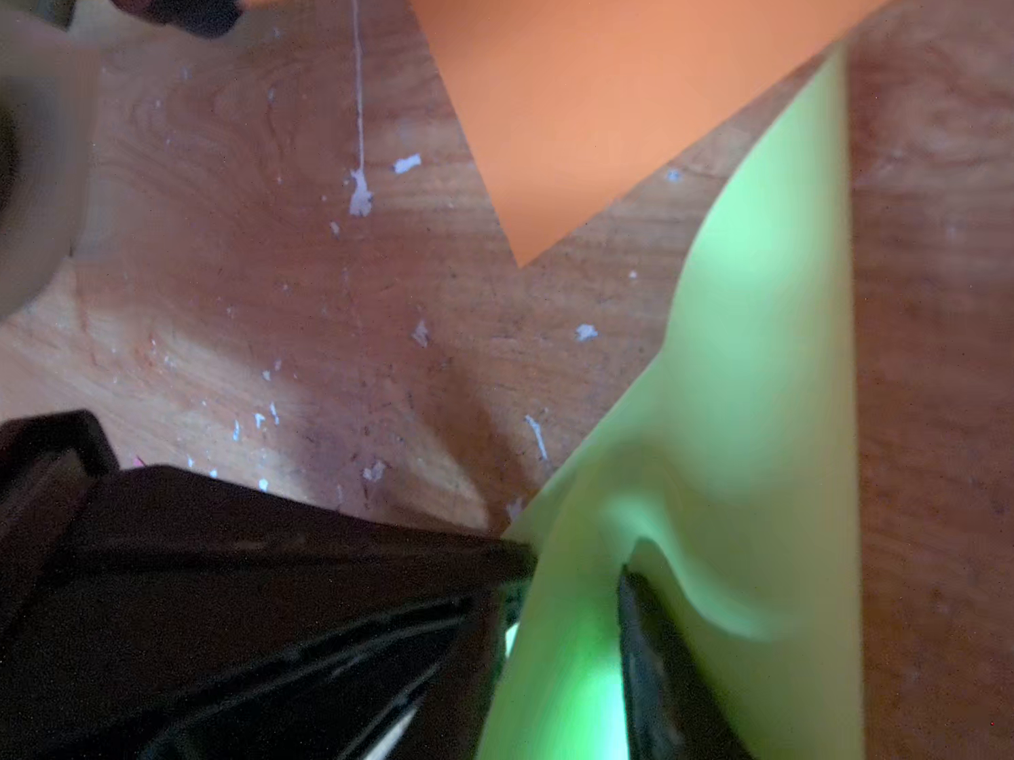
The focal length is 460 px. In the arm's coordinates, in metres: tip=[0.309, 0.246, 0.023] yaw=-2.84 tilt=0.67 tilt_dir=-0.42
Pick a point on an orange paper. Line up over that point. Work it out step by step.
Orange paper: at (601, 51)
Going straight down, the gripper lands at: (566, 604)
Offset right in the image ≈ 0.002 m
Offset up in the image ≈ 0.108 m
Image right, in the arm's axes = (cos(yaw), sin(yaw)) = (cos(-2.84), sin(-2.84)) = (-0.955, -0.297)
Image up, in the arm's axes = (-sin(yaw), cos(yaw)) = (0.297, -0.955)
Move = offset right × image right + offset up × image up = 0.002 × (-0.955, -0.297) + 0.108 × (0.297, -0.955) = (0.030, -0.104) m
New position = tip + move = (0.309, 0.246) + (0.030, -0.104) = (0.339, 0.142) m
Length of the move = √(0.030² + (-0.104)²) = 0.108 m
Already lined up (within 0.02 m)? 0.108 ≥ 0.02, so no
